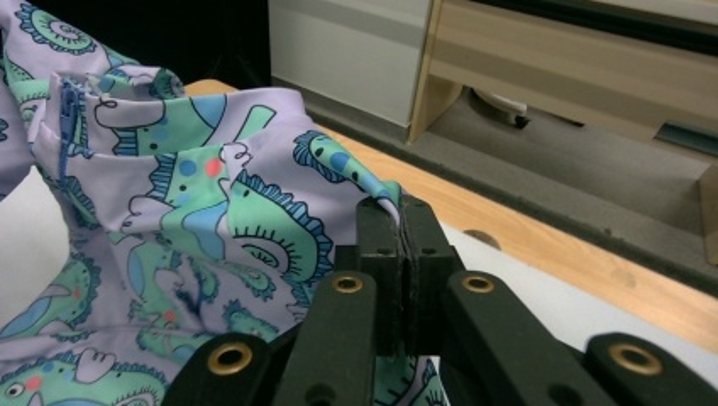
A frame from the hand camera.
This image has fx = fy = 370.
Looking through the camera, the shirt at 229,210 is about 5 in away.
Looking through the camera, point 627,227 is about 52 in away.
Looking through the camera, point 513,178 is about 59 in away.
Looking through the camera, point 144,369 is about 8 in away.
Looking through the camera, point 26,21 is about 7 in away.
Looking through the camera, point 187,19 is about 51 in away.
